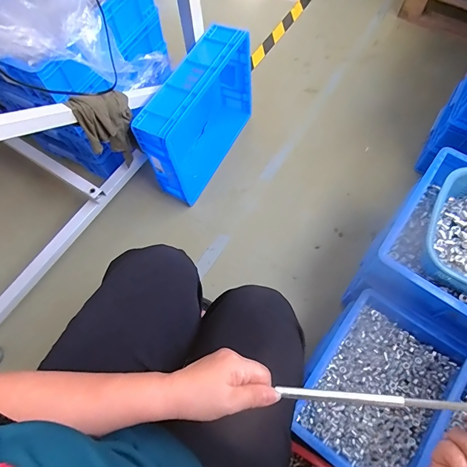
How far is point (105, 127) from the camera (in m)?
0.770
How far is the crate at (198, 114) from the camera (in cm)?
94.5
